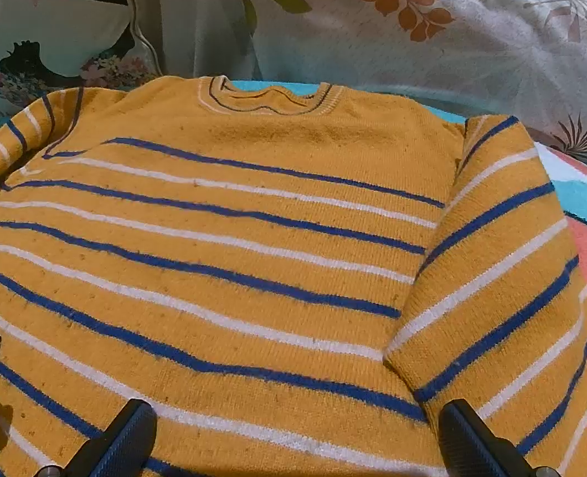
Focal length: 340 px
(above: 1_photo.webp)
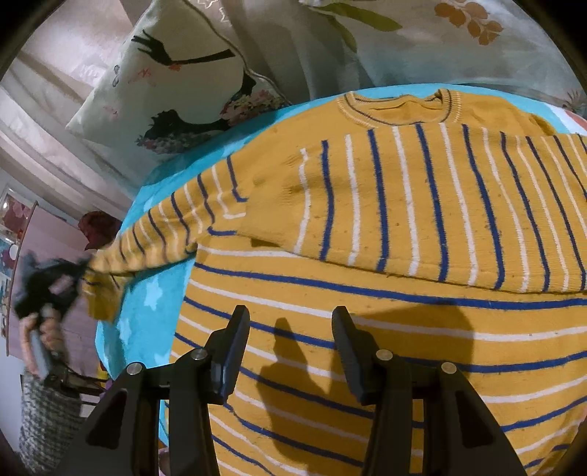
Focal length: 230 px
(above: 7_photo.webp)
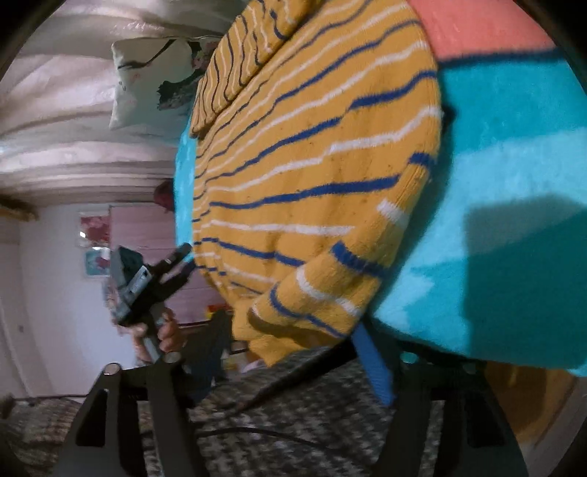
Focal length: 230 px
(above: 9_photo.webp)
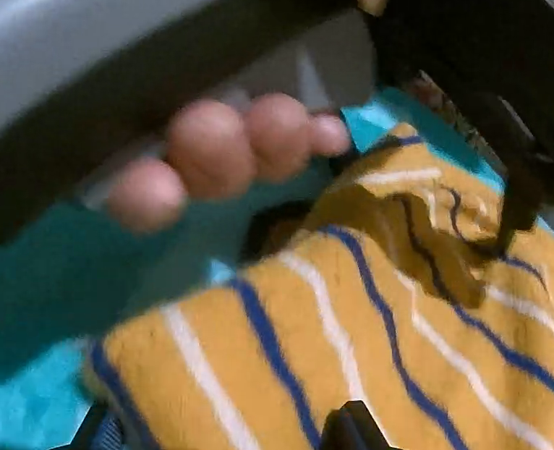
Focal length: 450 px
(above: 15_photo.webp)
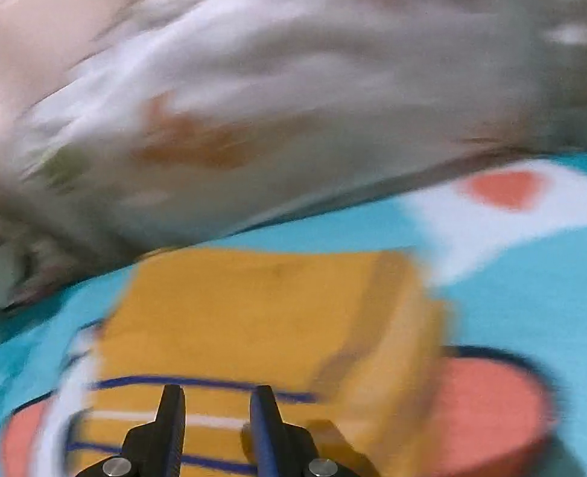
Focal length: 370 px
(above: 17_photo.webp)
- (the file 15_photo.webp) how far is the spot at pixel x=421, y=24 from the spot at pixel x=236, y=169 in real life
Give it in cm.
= 5.8
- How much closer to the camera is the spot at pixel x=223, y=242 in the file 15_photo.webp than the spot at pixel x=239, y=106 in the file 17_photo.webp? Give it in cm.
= 4.4
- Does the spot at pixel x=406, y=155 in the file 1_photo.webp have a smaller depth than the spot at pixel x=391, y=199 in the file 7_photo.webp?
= No
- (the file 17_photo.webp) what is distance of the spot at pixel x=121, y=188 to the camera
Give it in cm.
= 28.0
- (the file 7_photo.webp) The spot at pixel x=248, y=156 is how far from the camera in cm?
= 24.5
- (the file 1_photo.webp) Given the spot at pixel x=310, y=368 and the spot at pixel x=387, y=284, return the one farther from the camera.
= spot at pixel x=387, y=284
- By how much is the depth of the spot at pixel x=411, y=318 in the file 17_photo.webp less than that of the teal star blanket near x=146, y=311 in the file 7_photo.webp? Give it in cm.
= 9.0
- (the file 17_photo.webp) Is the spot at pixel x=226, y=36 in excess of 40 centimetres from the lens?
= No
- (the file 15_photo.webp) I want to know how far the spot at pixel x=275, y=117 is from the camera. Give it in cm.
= 8.1
